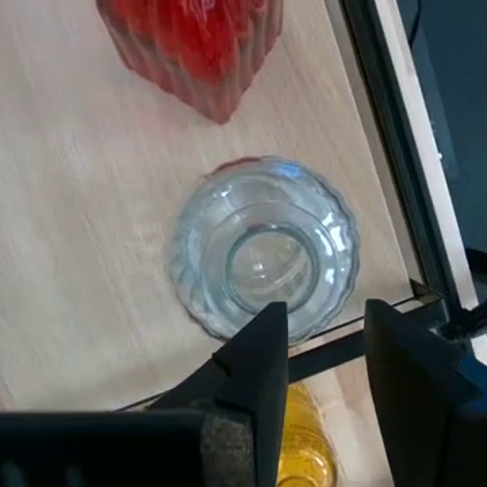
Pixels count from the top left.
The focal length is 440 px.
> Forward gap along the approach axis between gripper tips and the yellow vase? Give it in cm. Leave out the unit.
12.5
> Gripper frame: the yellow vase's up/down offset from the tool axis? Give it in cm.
down 17.5
